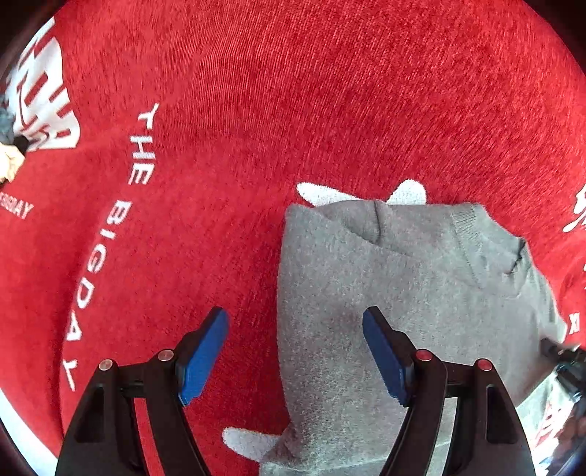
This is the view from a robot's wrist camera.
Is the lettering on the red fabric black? No, it's white.
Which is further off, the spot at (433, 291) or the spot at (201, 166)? the spot at (201, 166)
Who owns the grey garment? The photo can't tell.
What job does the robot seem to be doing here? Handling or folding a garment.
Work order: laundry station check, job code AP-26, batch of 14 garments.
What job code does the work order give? The work order gives the job code AP-26.
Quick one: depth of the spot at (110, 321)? 113 millimeters
